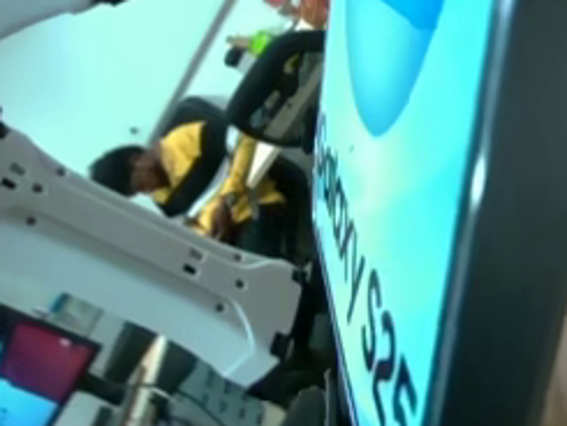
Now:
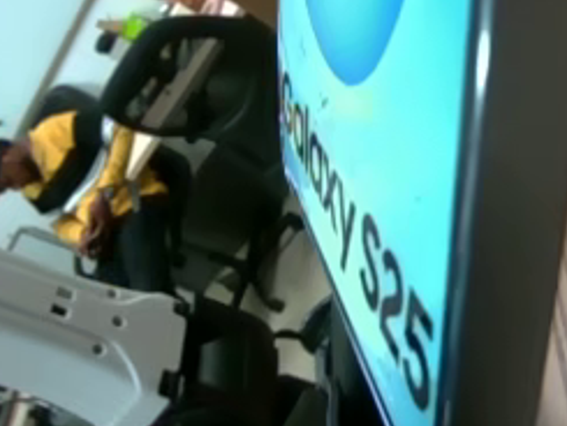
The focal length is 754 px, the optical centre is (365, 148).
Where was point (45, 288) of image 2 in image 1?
[179, 248]
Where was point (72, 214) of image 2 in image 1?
[196, 219]
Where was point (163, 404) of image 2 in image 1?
[273, 362]
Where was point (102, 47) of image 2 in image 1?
[230, 61]
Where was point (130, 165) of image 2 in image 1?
[251, 174]
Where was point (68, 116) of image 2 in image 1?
[196, 126]
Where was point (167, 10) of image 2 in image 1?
[292, 26]
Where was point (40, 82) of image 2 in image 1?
[172, 93]
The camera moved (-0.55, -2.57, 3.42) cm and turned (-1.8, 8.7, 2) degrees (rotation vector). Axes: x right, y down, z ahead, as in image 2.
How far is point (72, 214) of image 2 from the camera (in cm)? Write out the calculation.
Same point in image 1: (196, 219)
Lens distortion: small
Without the rotation = (196, 219) rotated by (1.8, -8.7, -2) degrees = (74, 206)
Disparity in y = 206 - 214 = -8 px, too small to triangulate
Estimated depth ≈ 255.0 cm
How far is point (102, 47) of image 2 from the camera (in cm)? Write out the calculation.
Same point in image 1: (230, 61)
Lens distortion: small
Without the rotation = (230, 61) rotated by (1.8, -8.7, -2) degrees = (103, 40)
Disparity in y = 40 - 47 = -7 px, too small to triangulate
Estimated depth ≈ 215.9 cm
